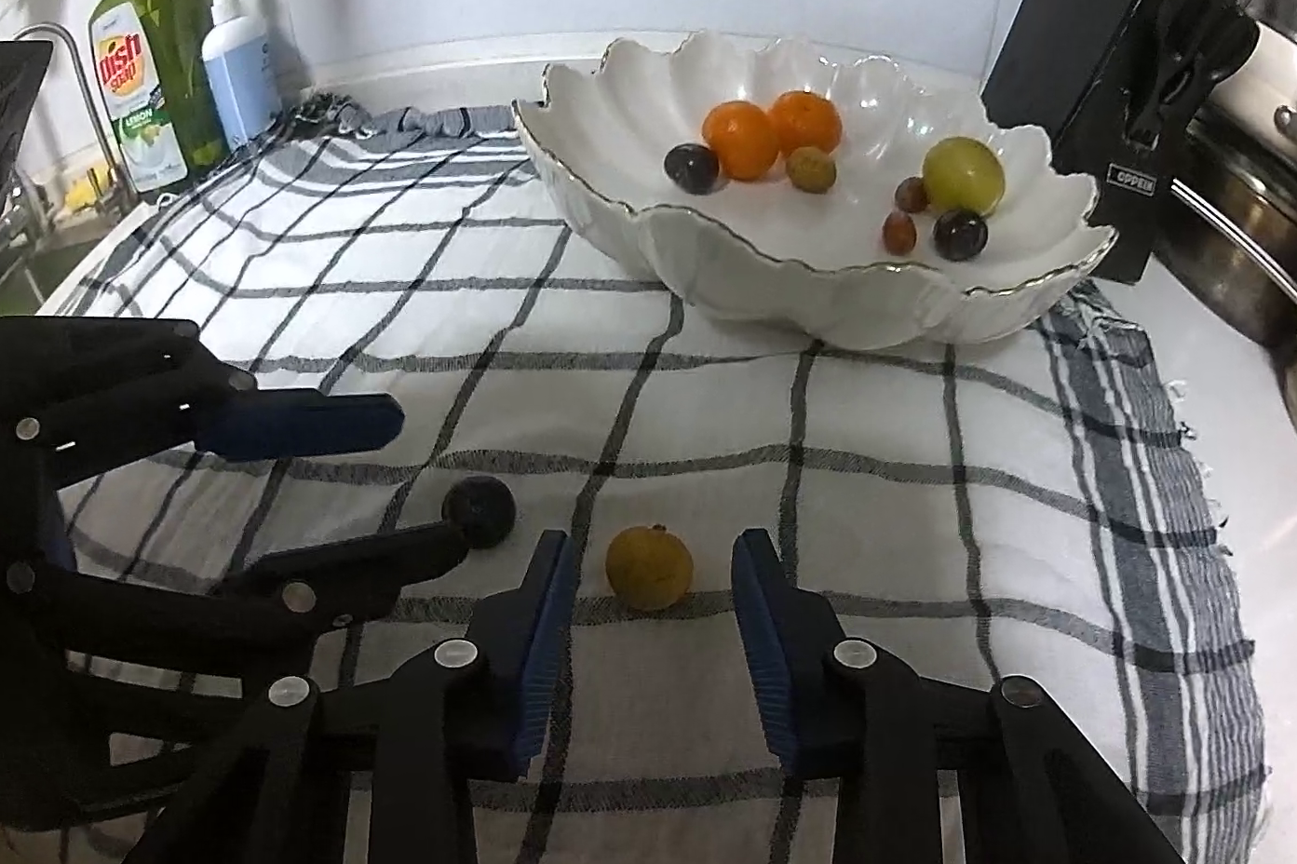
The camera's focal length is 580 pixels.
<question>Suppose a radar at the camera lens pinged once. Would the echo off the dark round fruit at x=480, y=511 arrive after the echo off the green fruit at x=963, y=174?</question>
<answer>no</answer>
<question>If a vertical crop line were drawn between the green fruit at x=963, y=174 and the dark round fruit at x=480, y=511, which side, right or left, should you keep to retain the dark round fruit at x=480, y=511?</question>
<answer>left</answer>
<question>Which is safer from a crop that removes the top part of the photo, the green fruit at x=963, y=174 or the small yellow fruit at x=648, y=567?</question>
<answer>the small yellow fruit</answer>
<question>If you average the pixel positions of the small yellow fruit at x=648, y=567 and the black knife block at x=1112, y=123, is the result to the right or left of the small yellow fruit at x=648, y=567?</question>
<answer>right</answer>
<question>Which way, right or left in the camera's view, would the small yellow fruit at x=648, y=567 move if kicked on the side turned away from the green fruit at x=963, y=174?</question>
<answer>right</answer>
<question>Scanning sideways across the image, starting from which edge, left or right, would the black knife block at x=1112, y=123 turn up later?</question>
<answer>left</answer>
